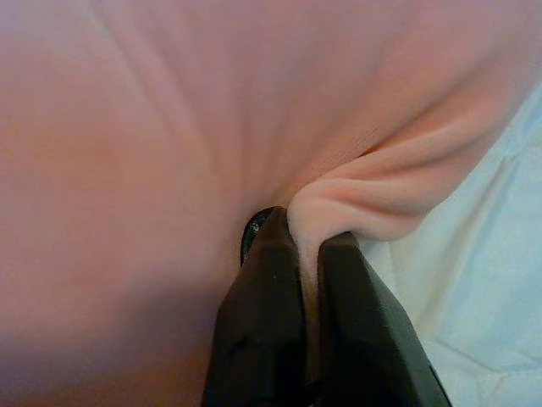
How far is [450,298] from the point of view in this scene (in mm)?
153

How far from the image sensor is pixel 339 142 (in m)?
0.092

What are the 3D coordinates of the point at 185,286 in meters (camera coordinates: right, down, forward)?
(-0.022, 0.021, 0.086)

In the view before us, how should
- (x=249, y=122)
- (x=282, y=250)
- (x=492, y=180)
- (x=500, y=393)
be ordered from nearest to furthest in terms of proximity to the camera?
(x=282, y=250) < (x=249, y=122) < (x=500, y=393) < (x=492, y=180)

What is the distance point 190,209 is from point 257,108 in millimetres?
31

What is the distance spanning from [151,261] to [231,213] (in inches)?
0.91

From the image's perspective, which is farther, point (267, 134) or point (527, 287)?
point (527, 287)

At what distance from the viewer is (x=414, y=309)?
0.149m

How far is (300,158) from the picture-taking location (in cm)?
9.2

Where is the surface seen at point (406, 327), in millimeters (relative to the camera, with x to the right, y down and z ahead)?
(26, 23, 65)

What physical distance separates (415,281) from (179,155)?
0.118m

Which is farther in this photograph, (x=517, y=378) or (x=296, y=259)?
(x=517, y=378)

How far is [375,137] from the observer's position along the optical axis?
93 mm

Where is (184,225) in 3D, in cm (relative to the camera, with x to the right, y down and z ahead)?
(-2.2, 0.6, 8.7)

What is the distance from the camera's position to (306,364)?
64 mm

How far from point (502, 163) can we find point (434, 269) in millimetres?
67

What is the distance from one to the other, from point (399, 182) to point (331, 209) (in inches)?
0.99

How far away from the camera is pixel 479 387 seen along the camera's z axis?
13.9cm

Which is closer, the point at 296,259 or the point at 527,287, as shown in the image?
the point at 296,259

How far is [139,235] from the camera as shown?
84 mm

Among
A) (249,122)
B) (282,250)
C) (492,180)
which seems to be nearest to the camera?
(282,250)

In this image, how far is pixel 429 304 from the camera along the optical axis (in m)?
0.151
